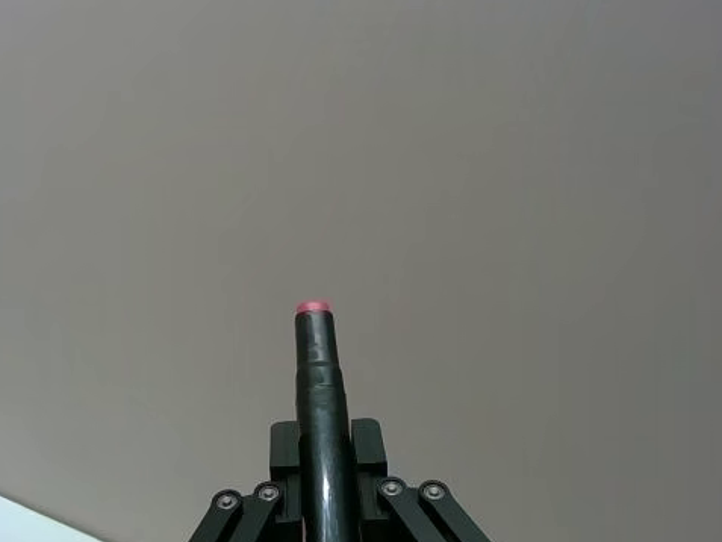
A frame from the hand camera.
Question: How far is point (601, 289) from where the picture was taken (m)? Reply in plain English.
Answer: The camera is 0.268 m from point (601, 289).

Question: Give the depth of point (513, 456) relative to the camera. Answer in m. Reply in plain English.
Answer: Roughly 0.299 m.

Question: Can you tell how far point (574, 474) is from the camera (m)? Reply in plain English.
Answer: Point (574, 474) sits about 0.292 m away.

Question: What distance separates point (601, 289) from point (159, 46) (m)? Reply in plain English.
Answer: approx 0.250 m

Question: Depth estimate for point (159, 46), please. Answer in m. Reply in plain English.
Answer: Point (159, 46) sits about 0.307 m away.

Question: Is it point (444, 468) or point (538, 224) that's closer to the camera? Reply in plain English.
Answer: It's point (538, 224).

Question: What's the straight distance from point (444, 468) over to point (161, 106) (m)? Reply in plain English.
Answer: ~0.244 m

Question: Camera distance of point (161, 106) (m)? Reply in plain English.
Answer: Close to 0.316 m.

